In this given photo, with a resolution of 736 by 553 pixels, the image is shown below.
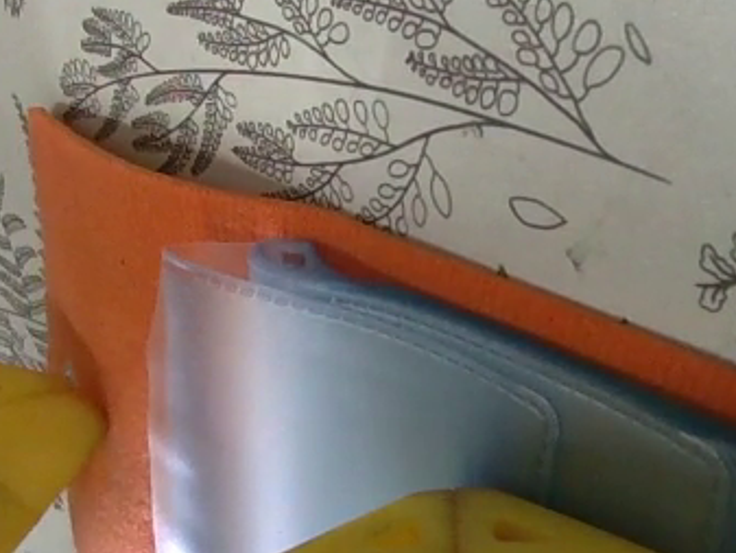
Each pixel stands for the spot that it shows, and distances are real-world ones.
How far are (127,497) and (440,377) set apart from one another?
0.288 ft

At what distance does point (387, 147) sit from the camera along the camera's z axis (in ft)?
0.315

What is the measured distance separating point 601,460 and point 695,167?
0.030 m

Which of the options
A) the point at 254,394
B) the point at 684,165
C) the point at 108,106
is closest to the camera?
the point at 684,165

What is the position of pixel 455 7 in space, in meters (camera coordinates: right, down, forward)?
(0.009, -0.027, 0.083)

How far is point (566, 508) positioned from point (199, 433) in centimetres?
6.1

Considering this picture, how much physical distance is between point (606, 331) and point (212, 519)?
7.5 cm

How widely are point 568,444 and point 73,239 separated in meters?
0.098

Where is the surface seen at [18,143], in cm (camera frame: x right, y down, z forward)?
(-6.7, -2.6, 16.8)

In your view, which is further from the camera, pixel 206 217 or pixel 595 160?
pixel 206 217

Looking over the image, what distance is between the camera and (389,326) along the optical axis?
9.7cm

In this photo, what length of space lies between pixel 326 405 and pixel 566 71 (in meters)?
0.052

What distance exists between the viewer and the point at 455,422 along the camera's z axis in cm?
9.5

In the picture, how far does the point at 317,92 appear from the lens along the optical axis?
0.334 ft

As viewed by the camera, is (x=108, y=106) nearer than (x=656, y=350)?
No

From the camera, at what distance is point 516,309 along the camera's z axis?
0.088 metres

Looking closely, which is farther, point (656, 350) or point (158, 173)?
point (158, 173)

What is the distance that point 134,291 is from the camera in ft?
0.459

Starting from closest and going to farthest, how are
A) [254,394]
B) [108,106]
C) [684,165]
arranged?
[684,165] < [254,394] < [108,106]

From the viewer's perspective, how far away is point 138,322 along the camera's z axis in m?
0.141

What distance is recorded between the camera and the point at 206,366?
122 millimetres

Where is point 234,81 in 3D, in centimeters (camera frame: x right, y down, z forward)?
(-1.7, -2.6, 11.3)

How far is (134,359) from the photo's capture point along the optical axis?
14.4cm
